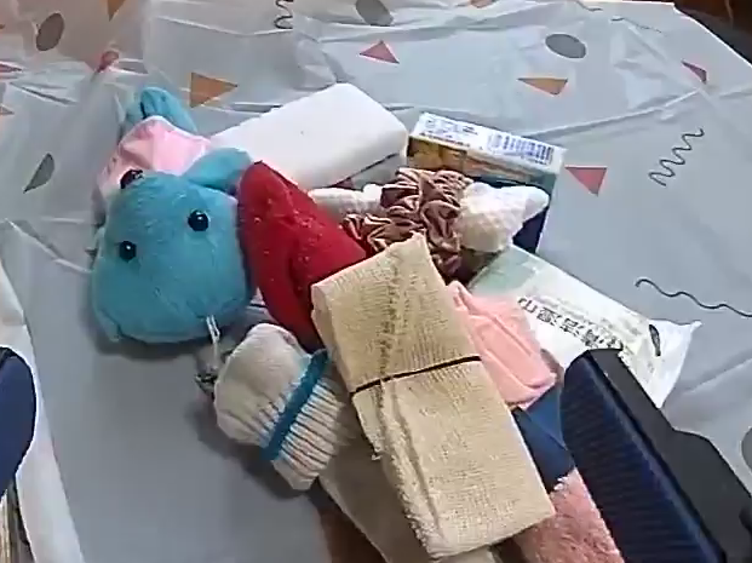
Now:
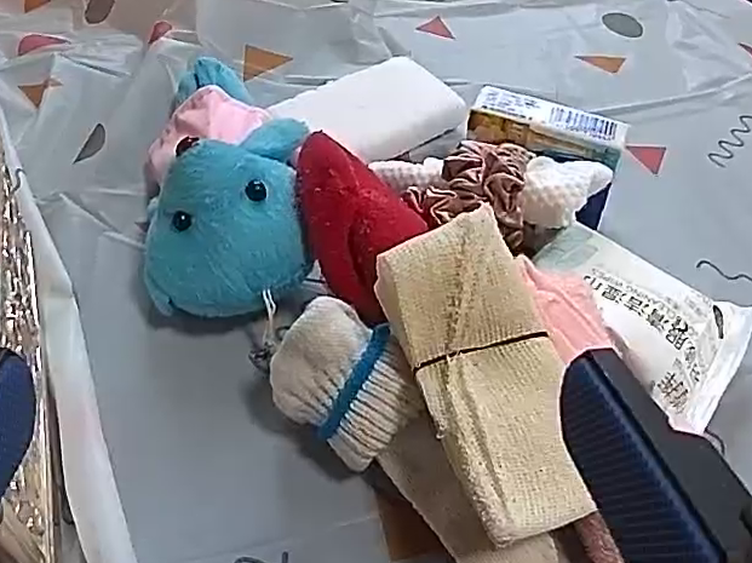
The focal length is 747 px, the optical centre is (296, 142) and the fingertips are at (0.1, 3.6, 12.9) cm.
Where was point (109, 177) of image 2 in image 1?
[58, 206]
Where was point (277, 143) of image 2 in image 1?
[219, 173]
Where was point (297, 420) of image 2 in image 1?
[241, 442]
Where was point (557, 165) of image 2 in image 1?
[493, 190]
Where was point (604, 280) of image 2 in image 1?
[540, 302]
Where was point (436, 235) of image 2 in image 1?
[370, 264]
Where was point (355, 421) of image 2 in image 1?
[296, 443]
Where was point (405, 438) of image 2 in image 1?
[345, 459]
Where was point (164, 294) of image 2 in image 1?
[112, 321]
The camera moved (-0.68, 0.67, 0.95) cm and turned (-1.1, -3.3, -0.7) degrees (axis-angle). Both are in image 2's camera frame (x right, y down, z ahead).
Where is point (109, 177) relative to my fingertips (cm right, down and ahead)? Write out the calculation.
In image 1: (58, 206)
Lens distortion: too large to triangulate
Depth: about 36.9 cm
Right of the camera: about -9.4 cm
Down from the camera: about 1.8 cm
From the fingertips = (right, down, depth) - fingertips = (-9.4, 1.8, 36.9) - (0.1, 3.6, 12.9) = (-9.5, -1.8, 24.0) cm
Between the fingers? no
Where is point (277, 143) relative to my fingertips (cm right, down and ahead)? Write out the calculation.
In image 1: (219, 173)
Lens distortion: small
With the camera's turn undone = (219, 173) rotated by (1.1, 3.3, 0.7) degrees = (262, 158)
Shift in x = 262 - 277 = -15 px
Pixels from centre = 262 - 296 = -34 px
Depth = (focal length * move right - pixels from centre * move ahead) / shift = (747 * (-0.68) - (-34) * 0.95) / (-15) = (-507.96 - (-32.3)) / (-15) = -475.66 / (-15) = 31.7 cm
Right of the camera = (x - centre x) * depth / focal length = (277 - 296) * 31.7 / 747 = -0.8 cm
Down from the camera = (y - centre y) * depth / focal length = (143 - 142) * 31.7 / 747 = 0.0 cm
From the fingertips = (right, down, depth) - fingertips = (-0.8, 0.0, 31.7) - (0.1, 3.6, 12.9) = (-0.9, -3.6, 18.8) cm
Between the fingers? no
